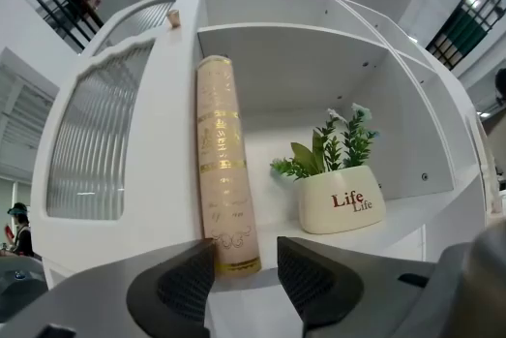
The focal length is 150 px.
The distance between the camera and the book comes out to 11 cm.
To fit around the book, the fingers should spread 4 cm.
